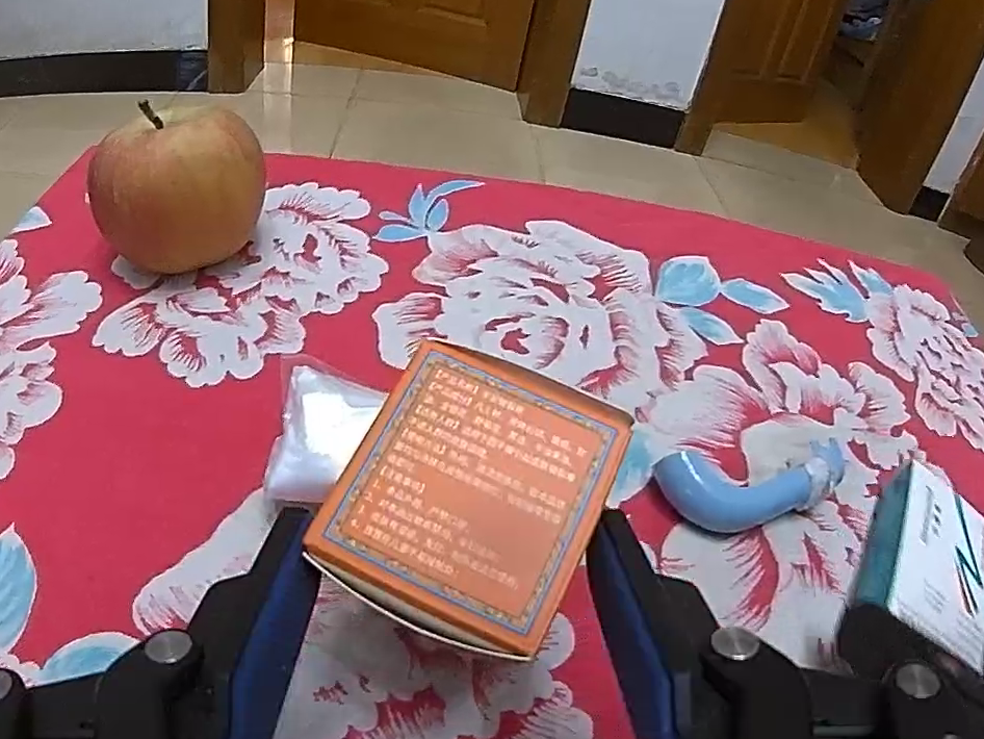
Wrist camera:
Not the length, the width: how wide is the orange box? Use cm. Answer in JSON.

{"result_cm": 4.3}

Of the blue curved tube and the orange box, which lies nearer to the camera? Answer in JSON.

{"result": "orange box"}

